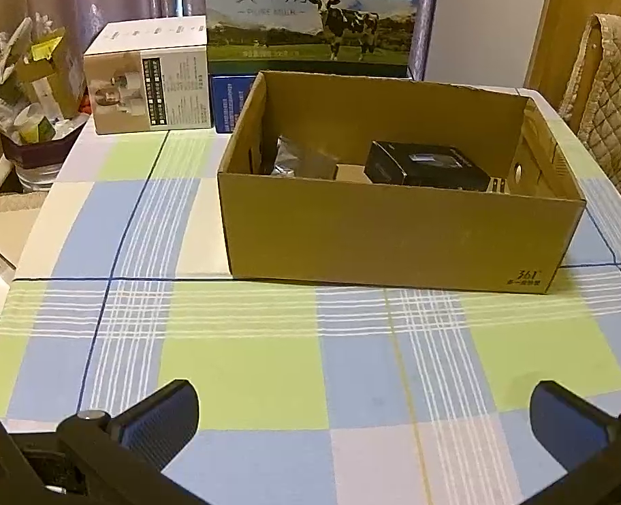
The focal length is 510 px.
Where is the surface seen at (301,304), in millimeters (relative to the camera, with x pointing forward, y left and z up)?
(489, 9, -50)

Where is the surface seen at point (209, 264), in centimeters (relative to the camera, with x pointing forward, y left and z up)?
(52.5, 10.6, -1.2)

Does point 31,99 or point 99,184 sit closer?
point 99,184

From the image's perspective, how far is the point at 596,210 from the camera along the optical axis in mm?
603

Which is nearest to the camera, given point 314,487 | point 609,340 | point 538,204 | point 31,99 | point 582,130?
point 314,487

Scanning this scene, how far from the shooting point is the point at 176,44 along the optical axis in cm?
62.7

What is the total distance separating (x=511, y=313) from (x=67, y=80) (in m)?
1.150

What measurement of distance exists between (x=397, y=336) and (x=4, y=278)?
28.00 inches

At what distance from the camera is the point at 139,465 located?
3.02 inches

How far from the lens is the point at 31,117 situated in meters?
1.075

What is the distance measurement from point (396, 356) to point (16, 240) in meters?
0.850

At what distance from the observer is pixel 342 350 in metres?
0.450

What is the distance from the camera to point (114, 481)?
0.233ft

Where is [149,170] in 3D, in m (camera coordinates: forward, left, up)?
(0.640, 0.213, 0.107)

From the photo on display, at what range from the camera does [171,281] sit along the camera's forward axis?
50.8cm

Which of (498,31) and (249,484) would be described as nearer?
(249,484)

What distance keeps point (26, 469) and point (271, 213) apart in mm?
384

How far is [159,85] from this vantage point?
25.83 inches

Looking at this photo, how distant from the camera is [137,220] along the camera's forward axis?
0.571 meters

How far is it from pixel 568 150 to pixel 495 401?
48.4 centimetres

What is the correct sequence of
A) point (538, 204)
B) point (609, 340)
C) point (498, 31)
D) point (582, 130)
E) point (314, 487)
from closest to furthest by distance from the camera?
1. point (314, 487)
2. point (538, 204)
3. point (609, 340)
4. point (582, 130)
5. point (498, 31)

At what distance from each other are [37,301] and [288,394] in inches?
11.28

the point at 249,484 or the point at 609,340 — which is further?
the point at 609,340
